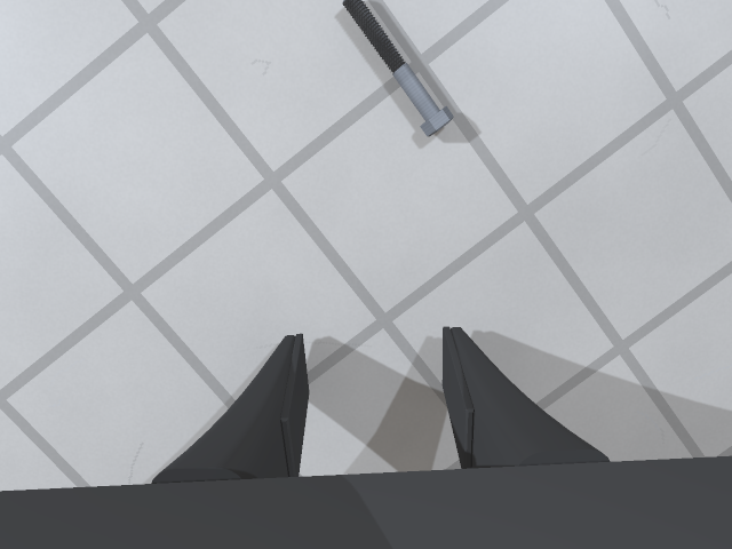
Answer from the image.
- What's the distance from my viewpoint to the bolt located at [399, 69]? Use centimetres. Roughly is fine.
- 12 centimetres
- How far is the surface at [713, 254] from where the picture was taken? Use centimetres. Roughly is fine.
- 13 centimetres
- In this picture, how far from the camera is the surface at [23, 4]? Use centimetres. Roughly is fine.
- 12 centimetres
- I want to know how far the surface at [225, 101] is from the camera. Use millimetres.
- 121 millimetres
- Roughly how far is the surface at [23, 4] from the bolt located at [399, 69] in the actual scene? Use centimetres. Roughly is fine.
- 8 centimetres
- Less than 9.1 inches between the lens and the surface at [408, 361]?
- yep
